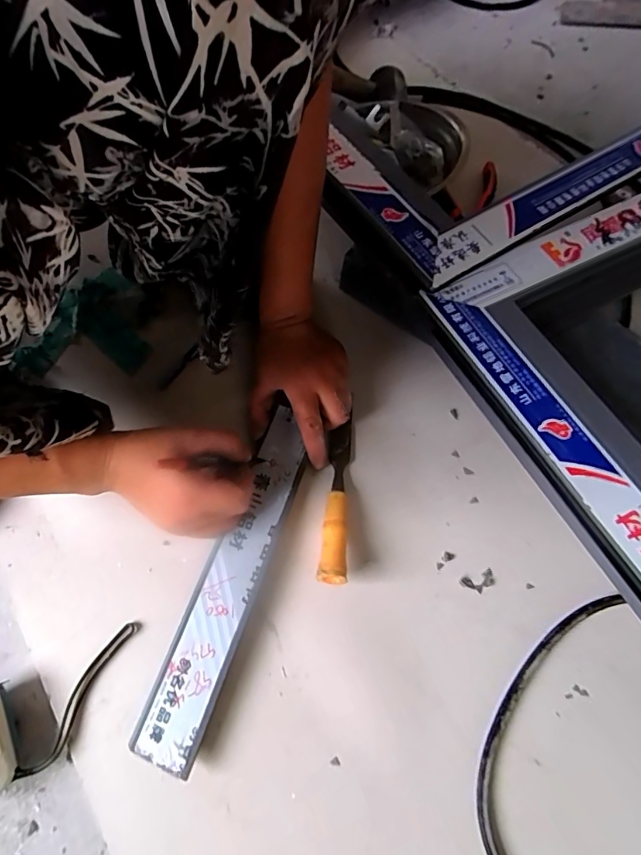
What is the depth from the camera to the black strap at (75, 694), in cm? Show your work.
Edge pixels: (136, 622), (27, 777)
Actual size parallel to the image plane ≈ 15.5 cm
Size in pixels = √((136 − 27)² + (777 − 622)²) = 189 px
Focal length ≈ 460 px
Depth = focal length × actual size ÷ size in pixels = 460 × 15.5 ÷ 189 = 37.7 cm
